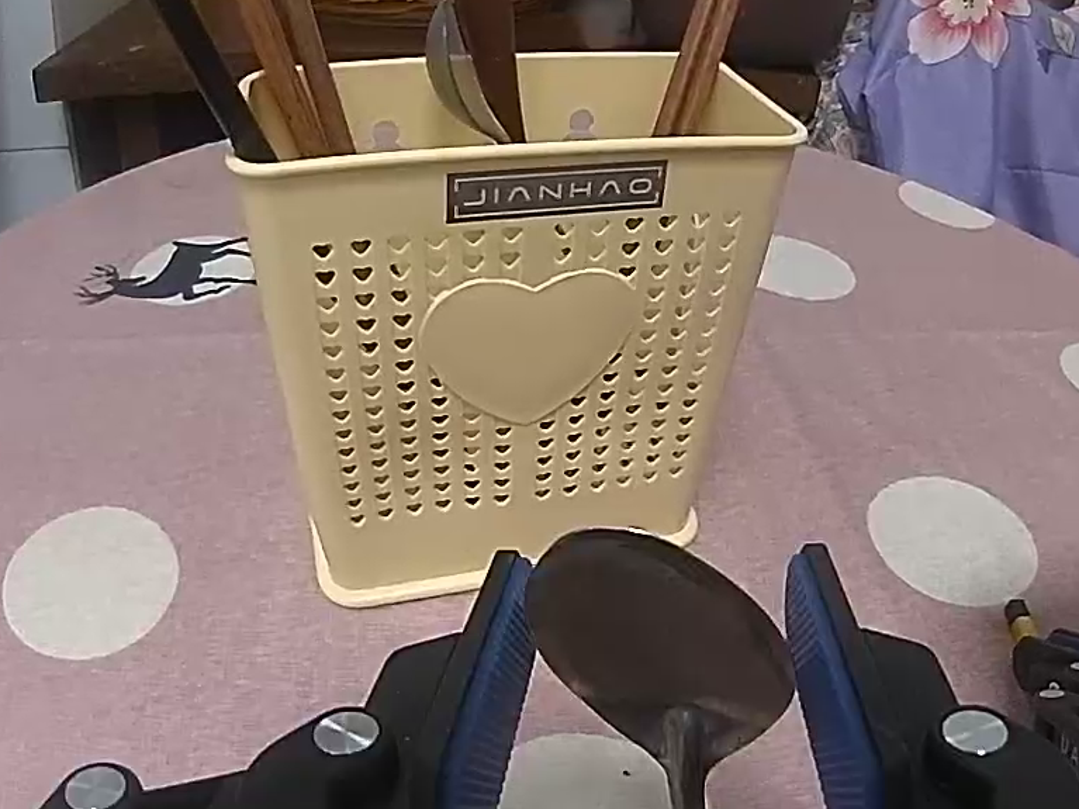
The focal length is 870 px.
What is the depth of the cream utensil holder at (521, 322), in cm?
22.7
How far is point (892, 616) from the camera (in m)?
0.285
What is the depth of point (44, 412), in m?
0.302
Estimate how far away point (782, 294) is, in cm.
45.2
